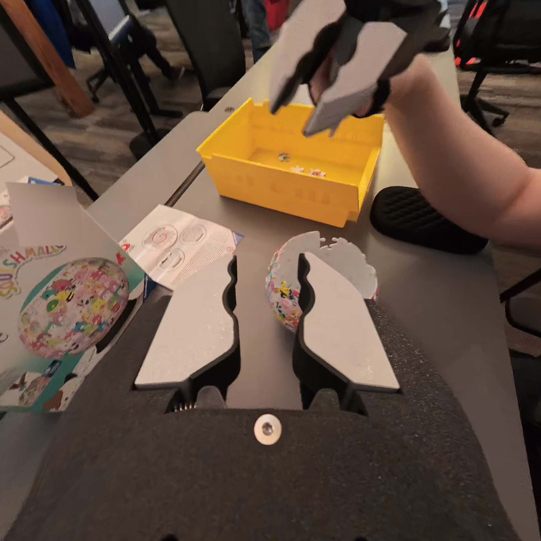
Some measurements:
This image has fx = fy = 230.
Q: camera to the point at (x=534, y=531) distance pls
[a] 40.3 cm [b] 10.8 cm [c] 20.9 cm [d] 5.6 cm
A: c
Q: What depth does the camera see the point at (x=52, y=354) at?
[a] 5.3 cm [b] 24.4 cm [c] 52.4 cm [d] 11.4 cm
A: b
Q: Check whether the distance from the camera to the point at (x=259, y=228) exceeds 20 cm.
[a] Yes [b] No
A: a
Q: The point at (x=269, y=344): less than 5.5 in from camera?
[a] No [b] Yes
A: a
